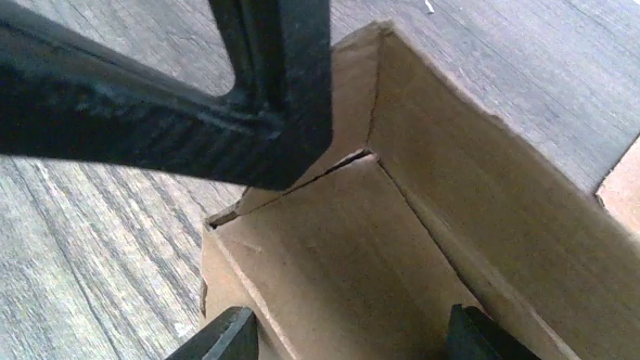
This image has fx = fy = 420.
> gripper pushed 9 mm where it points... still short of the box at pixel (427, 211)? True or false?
True.
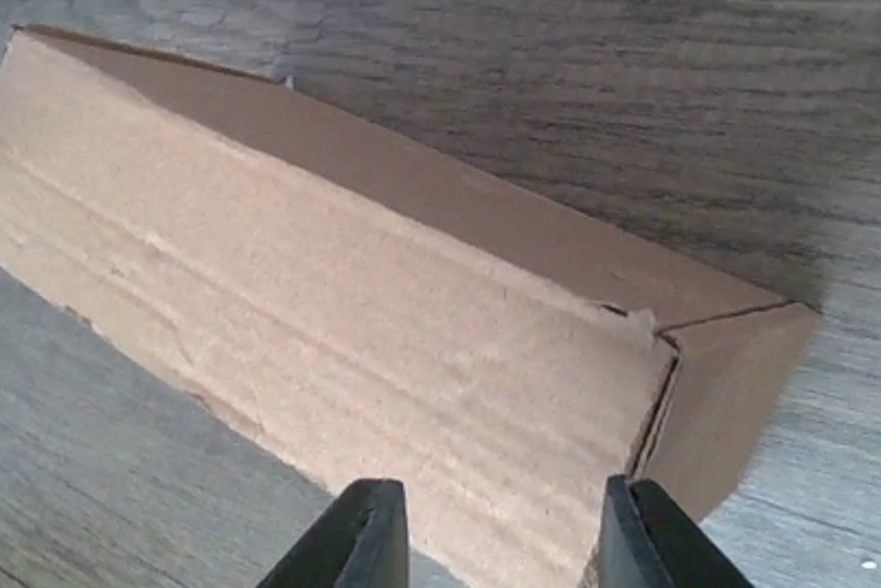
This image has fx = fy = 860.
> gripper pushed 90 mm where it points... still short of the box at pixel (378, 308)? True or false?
False.
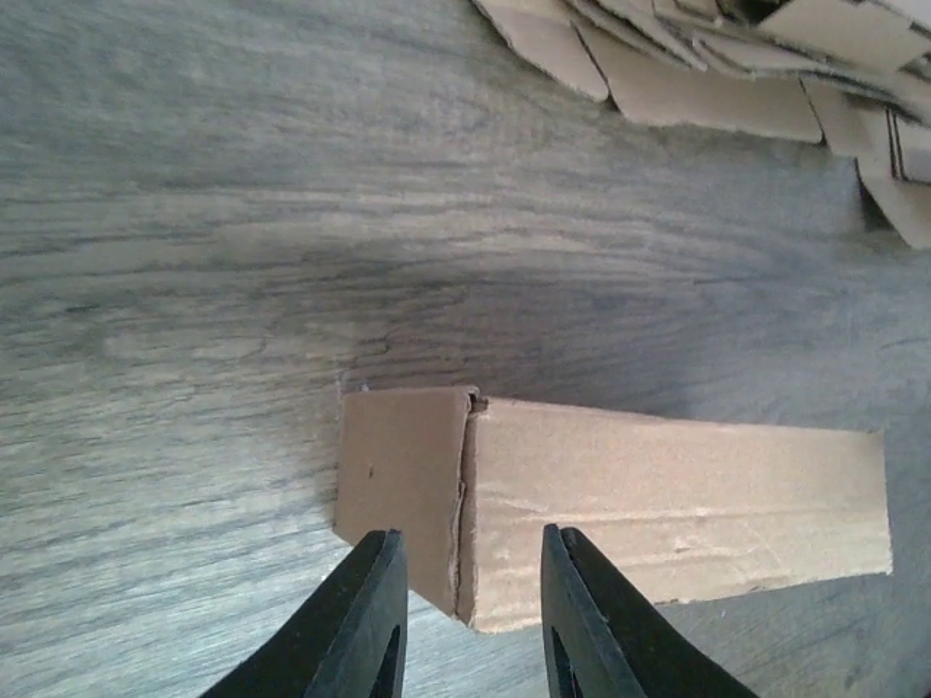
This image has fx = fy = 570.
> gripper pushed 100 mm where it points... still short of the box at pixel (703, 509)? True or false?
False.
